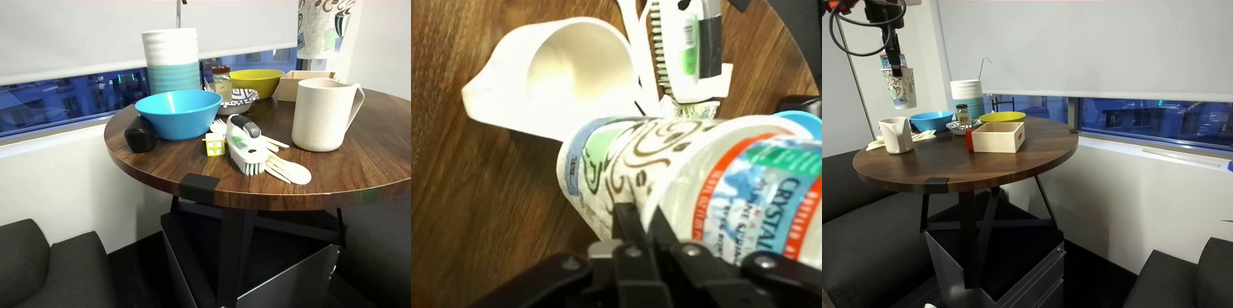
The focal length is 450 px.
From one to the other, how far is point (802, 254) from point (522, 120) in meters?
0.192

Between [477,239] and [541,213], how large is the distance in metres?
0.064

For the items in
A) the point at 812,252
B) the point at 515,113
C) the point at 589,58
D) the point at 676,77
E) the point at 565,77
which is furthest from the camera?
the point at 676,77

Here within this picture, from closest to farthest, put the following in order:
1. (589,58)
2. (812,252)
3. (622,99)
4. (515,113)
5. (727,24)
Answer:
(812,252) < (515,113) < (622,99) < (589,58) < (727,24)

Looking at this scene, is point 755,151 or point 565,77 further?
point 565,77

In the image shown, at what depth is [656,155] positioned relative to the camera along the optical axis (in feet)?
0.576

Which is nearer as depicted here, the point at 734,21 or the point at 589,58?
the point at 589,58

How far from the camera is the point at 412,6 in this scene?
320mm

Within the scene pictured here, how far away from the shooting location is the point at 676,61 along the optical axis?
0.415m

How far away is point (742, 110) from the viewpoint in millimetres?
507

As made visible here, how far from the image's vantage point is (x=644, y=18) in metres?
0.415

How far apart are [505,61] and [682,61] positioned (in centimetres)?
17.7

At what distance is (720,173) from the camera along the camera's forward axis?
15.6 cm

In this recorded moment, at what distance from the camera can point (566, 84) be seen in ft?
1.282

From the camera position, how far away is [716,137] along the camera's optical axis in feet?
0.540

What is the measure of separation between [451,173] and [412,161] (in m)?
0.033

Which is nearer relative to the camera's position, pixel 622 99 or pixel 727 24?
pixel 622 99

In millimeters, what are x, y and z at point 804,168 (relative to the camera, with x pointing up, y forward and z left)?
(-4, 139, -54)

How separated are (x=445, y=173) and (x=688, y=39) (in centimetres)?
23.8

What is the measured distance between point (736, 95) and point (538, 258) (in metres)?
0.268

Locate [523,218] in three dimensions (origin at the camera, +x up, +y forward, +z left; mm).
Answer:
(-60, 404, 86)

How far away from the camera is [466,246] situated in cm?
38.3

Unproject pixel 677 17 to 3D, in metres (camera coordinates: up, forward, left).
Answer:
(0.118, 0.405, -0.052)
